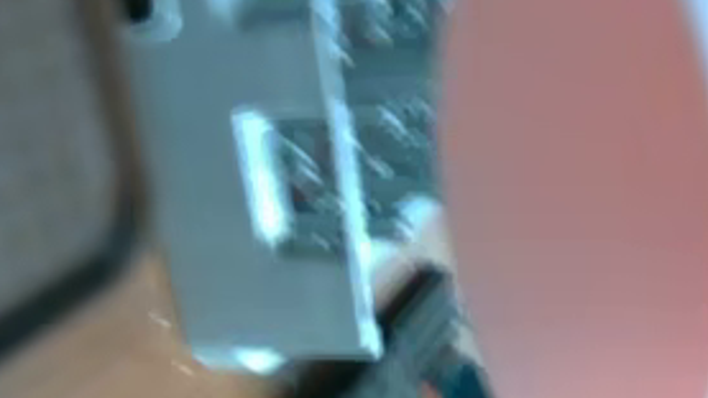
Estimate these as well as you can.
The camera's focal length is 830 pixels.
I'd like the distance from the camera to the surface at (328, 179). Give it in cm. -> Approx. 33.3 centimeters
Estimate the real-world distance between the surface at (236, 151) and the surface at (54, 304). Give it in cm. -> Approx. 9.5 centimeters
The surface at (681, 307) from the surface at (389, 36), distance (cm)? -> Approx. 46.8 centimeters
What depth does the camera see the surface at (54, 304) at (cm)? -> Approx. 31.4 centimeters
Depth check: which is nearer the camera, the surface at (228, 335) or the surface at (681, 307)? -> The surface at (681, 307)
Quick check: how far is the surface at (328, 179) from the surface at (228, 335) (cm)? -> Approx. 9.9 centimeters
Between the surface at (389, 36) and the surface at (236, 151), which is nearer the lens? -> The surface at (236, 151)
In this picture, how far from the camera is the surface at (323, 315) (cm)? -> Approx. 35.4 centimeters
